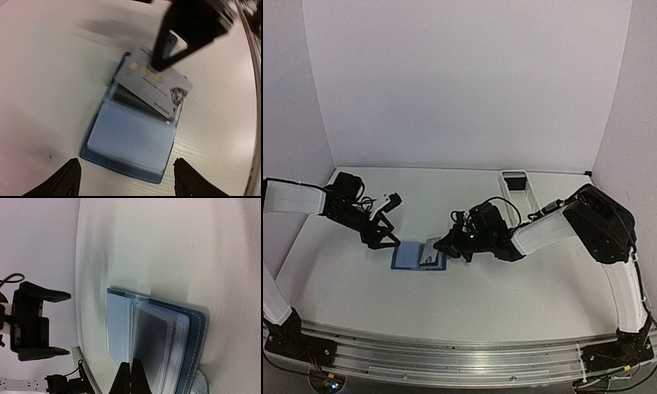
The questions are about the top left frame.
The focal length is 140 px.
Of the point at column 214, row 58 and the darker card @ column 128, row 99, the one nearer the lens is the darker card @ column 128, row 99.
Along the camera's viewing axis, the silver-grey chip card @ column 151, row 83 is 16 cm out.
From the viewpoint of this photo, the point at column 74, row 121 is 16 cm away.
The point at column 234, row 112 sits 21 cm from the camera.
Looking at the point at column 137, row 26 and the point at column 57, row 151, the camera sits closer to the point at column 57, row 151.
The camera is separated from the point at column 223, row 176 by 16 cm.
